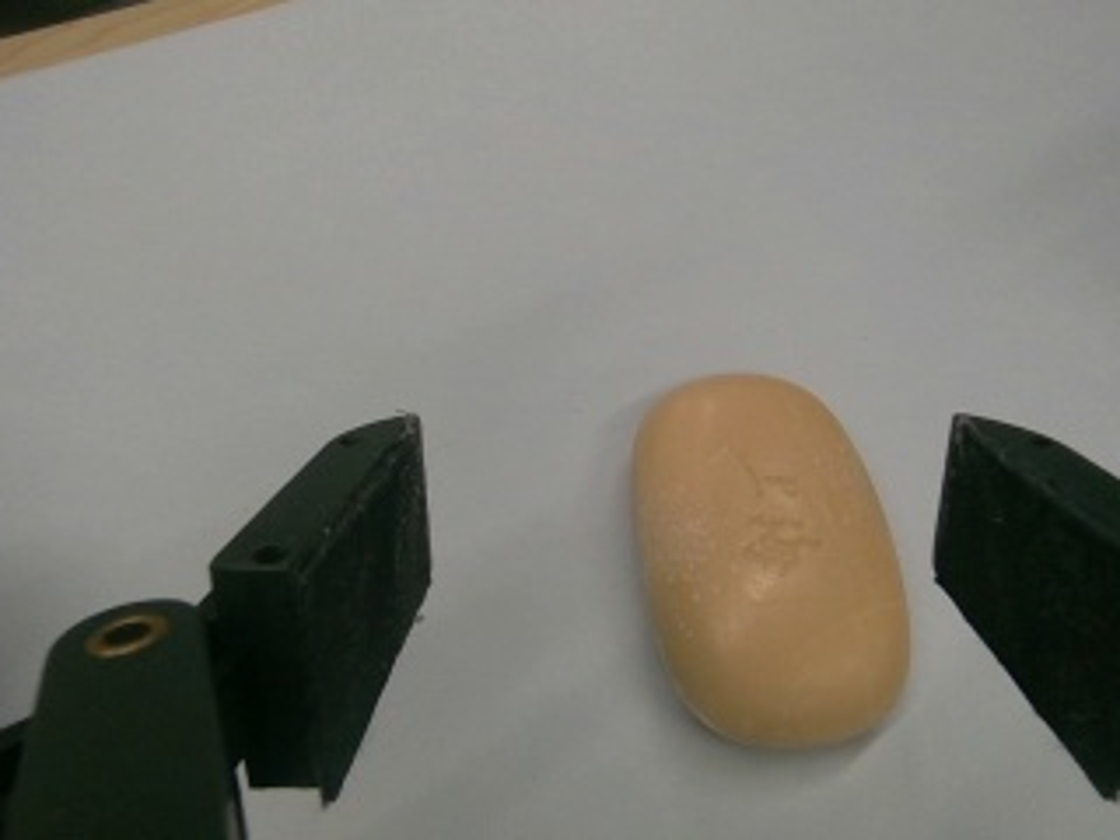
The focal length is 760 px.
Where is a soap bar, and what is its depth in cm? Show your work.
Position in the image: (771, 558)
Opposite edges: (725, 376), (810, 747)
Apparent span = √((810 - 725)² + (747 - 376)²) = 381 px
Real span ≈ 8.7 cm
Distance from the camera = focal length × real span / apparent span = 760 × 8.7 / 381 = 17.4 cm
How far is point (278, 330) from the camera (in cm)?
22.5
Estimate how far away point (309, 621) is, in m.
0.068
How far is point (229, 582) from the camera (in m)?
0.066
